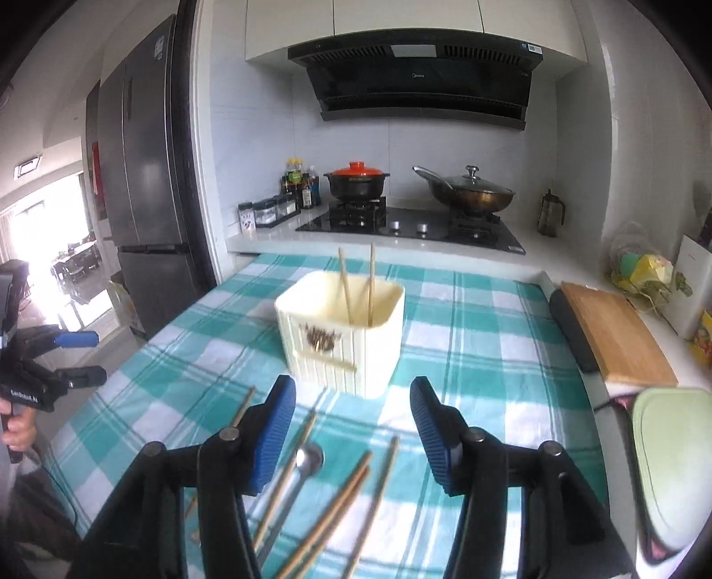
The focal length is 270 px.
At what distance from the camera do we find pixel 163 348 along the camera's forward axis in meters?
0.473

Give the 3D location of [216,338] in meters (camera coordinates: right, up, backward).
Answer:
(-0.272, -0.062, -0.504)

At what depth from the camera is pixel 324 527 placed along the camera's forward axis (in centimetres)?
21.9

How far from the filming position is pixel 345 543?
0.666 feet

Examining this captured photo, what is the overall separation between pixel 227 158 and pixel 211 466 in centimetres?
102.7

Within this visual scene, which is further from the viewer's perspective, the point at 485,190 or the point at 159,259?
the point at 159,259

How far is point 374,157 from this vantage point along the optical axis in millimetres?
1128

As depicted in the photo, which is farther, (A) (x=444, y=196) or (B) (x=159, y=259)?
(B) (x=159, y=259)

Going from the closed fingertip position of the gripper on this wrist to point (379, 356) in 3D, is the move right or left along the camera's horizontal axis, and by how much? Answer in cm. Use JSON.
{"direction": "right", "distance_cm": 3.4}

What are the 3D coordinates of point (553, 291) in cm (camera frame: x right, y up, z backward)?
(47.0, 4.0, -50.9)

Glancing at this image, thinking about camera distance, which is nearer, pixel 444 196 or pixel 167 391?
pixel 167 391

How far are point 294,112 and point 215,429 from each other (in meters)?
1.393

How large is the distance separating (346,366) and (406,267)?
1.456 feet

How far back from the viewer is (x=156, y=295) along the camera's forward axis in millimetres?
1190

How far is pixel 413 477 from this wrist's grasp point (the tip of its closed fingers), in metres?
0.223

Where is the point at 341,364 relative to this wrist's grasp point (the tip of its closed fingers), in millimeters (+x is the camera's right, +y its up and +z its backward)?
(-15, -38, -228)

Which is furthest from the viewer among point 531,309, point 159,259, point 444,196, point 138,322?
point 138,322

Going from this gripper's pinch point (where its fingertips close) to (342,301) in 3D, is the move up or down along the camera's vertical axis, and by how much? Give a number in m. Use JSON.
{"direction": "up", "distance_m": 0.048}

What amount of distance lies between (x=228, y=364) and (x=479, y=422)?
0.414 m

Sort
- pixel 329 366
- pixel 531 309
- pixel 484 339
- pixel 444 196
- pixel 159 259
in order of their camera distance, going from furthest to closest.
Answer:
pixel 159 259, pixel 444 196, pixel 531 309, pixel 484 339, pixel 329 366

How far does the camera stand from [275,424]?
89mm

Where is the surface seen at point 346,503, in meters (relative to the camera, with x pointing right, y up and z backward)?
(-0.006, -0.213, -0.244)

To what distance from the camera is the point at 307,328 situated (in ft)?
1.132

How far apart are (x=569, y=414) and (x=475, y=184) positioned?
0.736m

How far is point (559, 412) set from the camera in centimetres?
30.6

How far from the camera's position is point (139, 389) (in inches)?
14.66

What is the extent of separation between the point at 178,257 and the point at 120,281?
1005 millimetres
